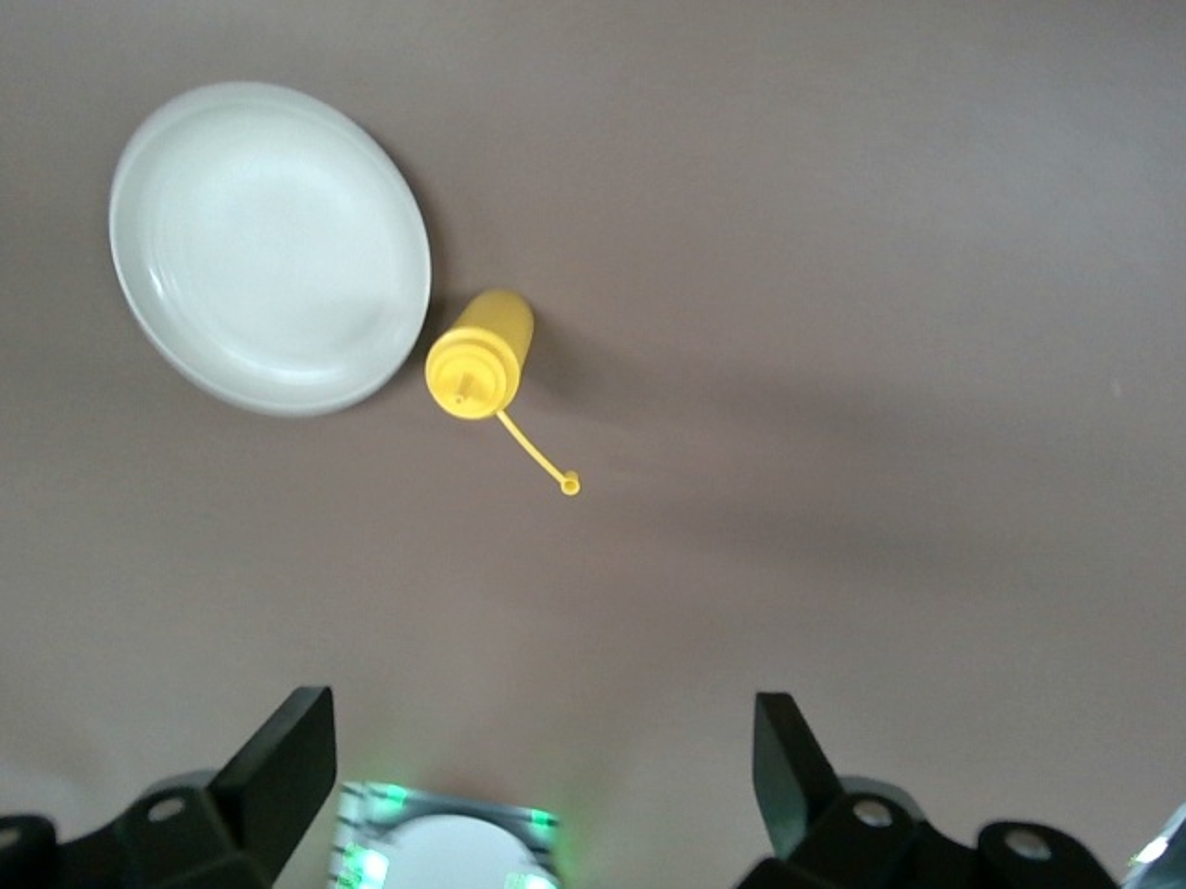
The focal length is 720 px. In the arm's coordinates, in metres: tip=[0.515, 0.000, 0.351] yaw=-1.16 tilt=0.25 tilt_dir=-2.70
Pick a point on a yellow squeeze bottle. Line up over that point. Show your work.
Yellow squeeze bottle: at (479, 350)
Spot straight below the gripper: (570, 354)
Offset right in the image ≈ -0.039 m
Offset up in the image ≈ 0.039 m
Image right, in the arm's axes = (cos(yaw), sin(yaw)) = (cos(-1.16), sin(-1.16)) = (0.399, -0.917)
Image up, in the arm's axes = (-sin(yaw), cos(yaw)) = (0.917, 0.399)
Move = offset right · image right + offset up · image up = -0.039 · (0.399, -0.917) + 0.039 · (0.917, 0.399) = (0.020, 0.051) m
New position = tip + move = (0.515, 0.000) + (0.020, 0.051) = (0.535, 0.051) m
Length of the move = √(0.020² + 0.051²) = 0.055 m
Lined up before the move (within 0.02 m)? 0.055 ≥ 0.02, so no
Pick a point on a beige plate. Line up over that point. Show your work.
Beige plate: at (267, 243)
Spot straight below the gripper: (570, 354)
Offset right in the image ≈ -0.191 m
Offset up in the image ≈ 0.077 m
Image right, in the arm's axes = (cos(yaw), sin(yaw)) = (cos(-1.16), sin(-1.16)) = (0.399, -0.917)
Image up, in the arm's axes = (-sin(yaw), cos(yaw)) = (0.917, 0.399)
Move = offset right · image right + offset up · image up = -0.191 · (0.399, -0.917) + 0.077 · (0.917, 0.399) = (-0.006, 0.206) m
New position = tip + move = (0.515, 0.000) + (-0.006, 0.206) = (0.509, 0.206) m
Length of the move = √((-0.006)² + 0.206²) = 0.206 m
Lined up before the move (within 0.02 m)? 0.206 ≥ 0.02, so no
